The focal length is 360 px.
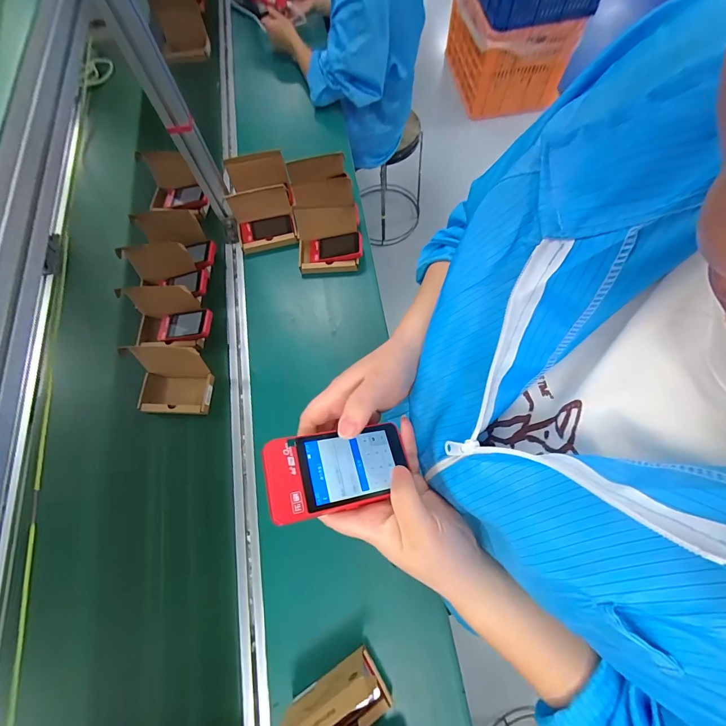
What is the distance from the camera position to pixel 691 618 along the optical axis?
0.184 meters

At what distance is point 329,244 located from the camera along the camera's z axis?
843mm

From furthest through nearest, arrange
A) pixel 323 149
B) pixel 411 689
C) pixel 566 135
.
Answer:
pixel 323 149 > pixel 411 689 > pixel 566 135

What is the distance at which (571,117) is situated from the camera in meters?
0.216

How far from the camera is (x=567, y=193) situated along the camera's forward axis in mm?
204

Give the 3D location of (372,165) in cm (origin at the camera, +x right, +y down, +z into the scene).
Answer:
(3.7, -74.2, 134.3)

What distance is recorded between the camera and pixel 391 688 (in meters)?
0.558

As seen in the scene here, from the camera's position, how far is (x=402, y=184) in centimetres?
174.2

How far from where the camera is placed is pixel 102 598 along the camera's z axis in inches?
28.53

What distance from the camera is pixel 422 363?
1.017 feet

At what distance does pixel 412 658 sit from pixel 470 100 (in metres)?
2.509

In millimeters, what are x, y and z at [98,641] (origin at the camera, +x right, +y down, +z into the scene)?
(-512, 541, 694)

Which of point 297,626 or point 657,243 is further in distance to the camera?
point 297,626

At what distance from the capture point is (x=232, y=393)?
0.757 metres

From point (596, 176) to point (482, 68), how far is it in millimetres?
2422

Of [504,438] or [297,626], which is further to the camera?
[297,626]

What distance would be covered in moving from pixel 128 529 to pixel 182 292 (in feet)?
1.749

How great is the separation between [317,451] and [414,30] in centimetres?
118.4

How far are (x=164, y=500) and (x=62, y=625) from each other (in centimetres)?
25.8

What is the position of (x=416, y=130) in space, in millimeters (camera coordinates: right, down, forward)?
(206, -890, 1369)

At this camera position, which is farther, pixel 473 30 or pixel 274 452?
pixel 473 30

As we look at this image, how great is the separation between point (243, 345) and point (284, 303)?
0.439 ft

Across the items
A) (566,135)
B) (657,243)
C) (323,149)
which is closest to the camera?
(657,243)
